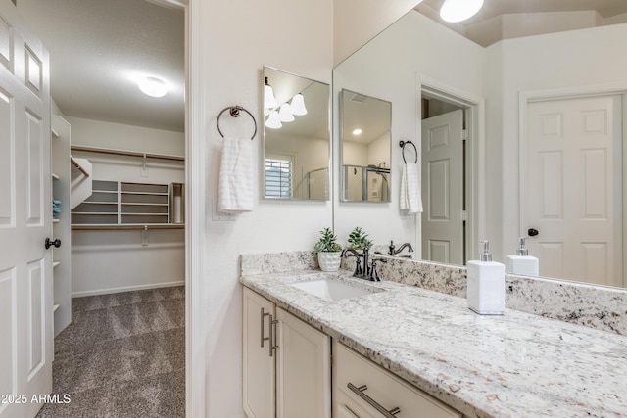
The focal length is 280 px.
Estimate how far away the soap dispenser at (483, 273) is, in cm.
88.0
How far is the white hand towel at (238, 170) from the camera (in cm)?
138.7
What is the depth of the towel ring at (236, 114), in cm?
146.4
